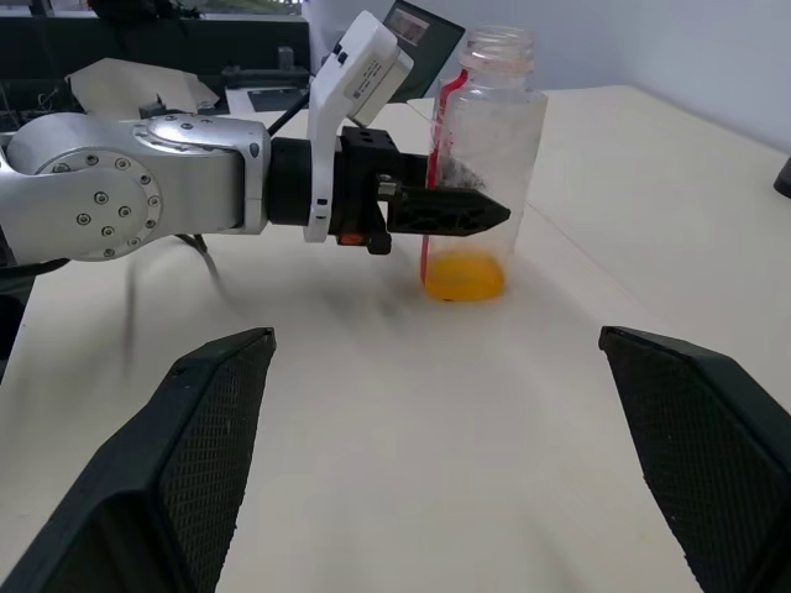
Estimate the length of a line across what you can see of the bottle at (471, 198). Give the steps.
True span ~ 15.9 cm
Opposite edges: (451, 300), (506, 27)
Span in pixels = sqrt((506 - 451)**2 + (300 - 27)**2) = 278 px
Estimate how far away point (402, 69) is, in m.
0.253
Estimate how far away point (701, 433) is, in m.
0.071
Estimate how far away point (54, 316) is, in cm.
28.8
